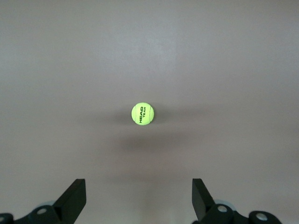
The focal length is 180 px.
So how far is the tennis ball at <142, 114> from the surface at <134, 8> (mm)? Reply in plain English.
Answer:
The distance from the tennis ball at <142, 114> to the surface at <134, 8> is 303mm.
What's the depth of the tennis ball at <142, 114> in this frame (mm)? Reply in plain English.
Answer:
The range from the camera to the tennis ball at <142, 114> is 508mm.
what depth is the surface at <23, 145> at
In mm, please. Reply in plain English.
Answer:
The depth at the surface at <23, 145> is 594mm.
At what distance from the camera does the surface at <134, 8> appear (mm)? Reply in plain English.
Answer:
The distance from the camera to the surface at <134, 8> comes out to 509mm.
